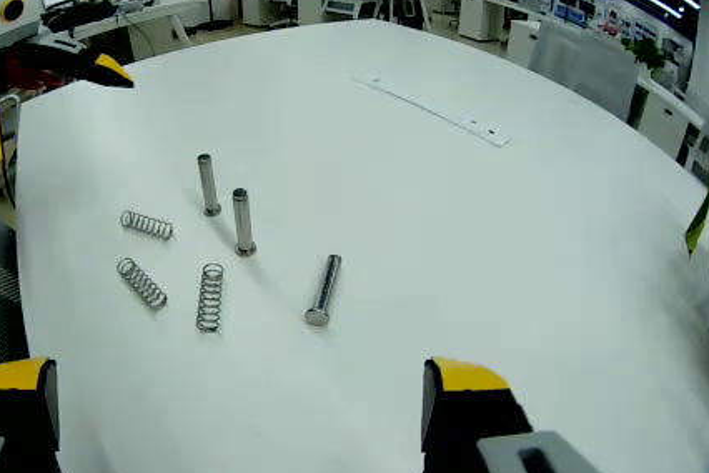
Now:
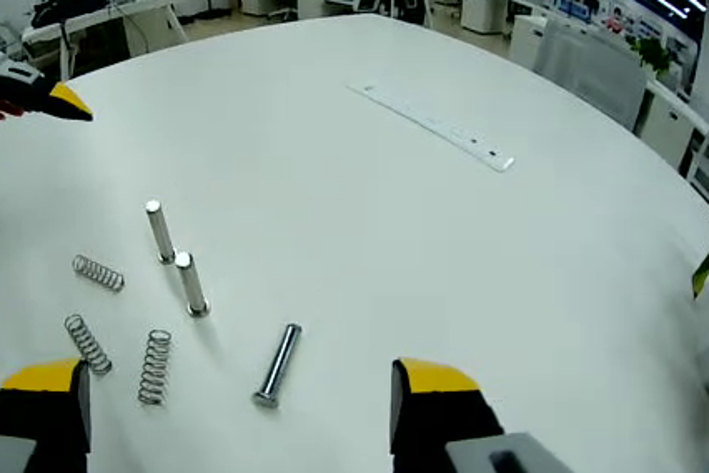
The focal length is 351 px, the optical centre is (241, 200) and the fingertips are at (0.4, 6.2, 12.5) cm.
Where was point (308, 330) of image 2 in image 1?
[346, 261]
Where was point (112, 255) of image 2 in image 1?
[158, 210]
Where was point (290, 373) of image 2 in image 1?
[335, 296]
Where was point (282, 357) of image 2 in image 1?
[327, 280]
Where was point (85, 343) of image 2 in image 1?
[139, 284]
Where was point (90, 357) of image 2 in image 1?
[145, 295]
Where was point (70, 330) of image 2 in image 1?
[123, 273]
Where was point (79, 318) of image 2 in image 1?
[130, 262]
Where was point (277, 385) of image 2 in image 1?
[326, 302]
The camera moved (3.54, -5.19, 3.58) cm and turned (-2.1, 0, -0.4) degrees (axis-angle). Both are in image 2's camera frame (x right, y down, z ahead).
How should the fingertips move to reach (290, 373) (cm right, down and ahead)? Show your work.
In image 1: (335, 296)
Lens distortion: too large to triangulate
Depth ~ 20.8 cm
Right of the camera ~ 3.2 cm
Down from the camera ~ 11.3 cm
Offset = (right, down, depth) - fingertips = (3.2, 11.3, 20.8) - (0.4, 6.2, 12.5) = (2.8, 5.1, 8.3) cm
If I closed now, would that point be between the fingertips? no
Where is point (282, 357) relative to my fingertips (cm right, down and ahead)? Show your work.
In image 1: (327, 280)
Lens distortion: too large to triangulate
Depth ~ 20.9 cm
Right of the camera ~ 2.6 cm
Down from the camera ~ 10.0 cm
Offset = (right, down, depth) - fingertips = (2.6, 10.0, 20.9) - (0.4, 6.2, 12.5) = (2.2, 3.8, 8.4) cm
If I closed now, would that point be between the fingertips? no
